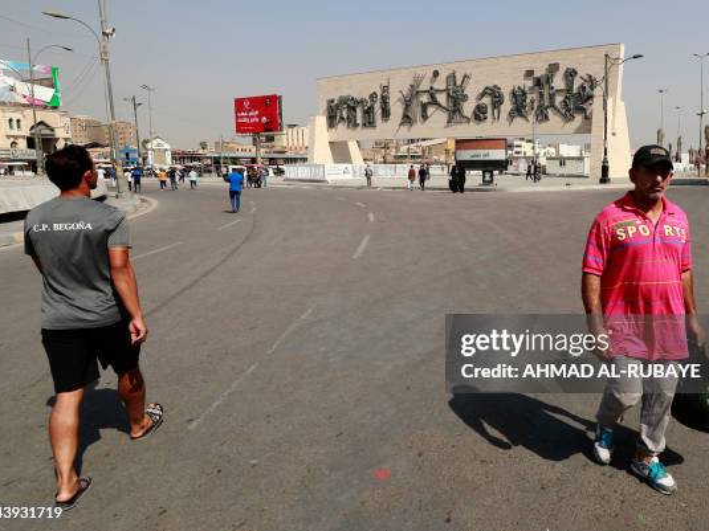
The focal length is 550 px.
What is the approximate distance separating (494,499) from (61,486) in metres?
2.24

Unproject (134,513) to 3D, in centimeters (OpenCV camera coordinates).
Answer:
(-110, 124, 282)

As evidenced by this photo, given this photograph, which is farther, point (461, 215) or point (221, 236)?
point (461, 215)

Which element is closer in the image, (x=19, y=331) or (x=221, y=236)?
(x=19, y=331)

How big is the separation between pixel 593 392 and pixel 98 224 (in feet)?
11.6

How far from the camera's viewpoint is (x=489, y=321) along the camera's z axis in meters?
5.77

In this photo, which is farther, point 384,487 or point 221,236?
point 221,236

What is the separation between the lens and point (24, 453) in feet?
11.3

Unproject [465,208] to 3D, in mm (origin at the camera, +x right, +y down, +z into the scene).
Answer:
(4058, -2076, 20082)

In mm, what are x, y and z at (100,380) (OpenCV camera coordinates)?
(-2099, 952, 4649)

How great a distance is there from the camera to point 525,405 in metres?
3.92

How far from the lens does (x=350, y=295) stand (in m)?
7.11

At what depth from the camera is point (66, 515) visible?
2837 mm

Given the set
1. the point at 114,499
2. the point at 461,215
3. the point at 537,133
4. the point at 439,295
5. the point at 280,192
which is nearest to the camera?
the point at 114,499

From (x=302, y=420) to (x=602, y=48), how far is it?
52.5 meters

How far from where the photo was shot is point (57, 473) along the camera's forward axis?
2974 millimetres

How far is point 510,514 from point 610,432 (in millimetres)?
838

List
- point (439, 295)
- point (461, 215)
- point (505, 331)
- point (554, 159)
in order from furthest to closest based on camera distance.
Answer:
point (554, 159), point (461, 215), point (439, 295), point (505, 331)

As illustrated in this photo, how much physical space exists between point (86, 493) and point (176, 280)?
562cm

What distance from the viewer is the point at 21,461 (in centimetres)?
336

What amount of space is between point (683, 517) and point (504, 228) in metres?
11.6

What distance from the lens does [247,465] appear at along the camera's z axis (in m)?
3.22

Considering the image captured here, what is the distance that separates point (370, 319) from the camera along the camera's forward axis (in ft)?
19.8
